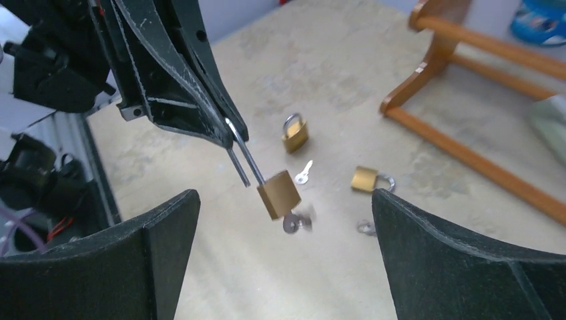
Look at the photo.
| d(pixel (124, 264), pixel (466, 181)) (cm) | 43.9 |
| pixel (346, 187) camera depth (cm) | 43.4 |
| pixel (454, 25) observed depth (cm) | 35.0 |
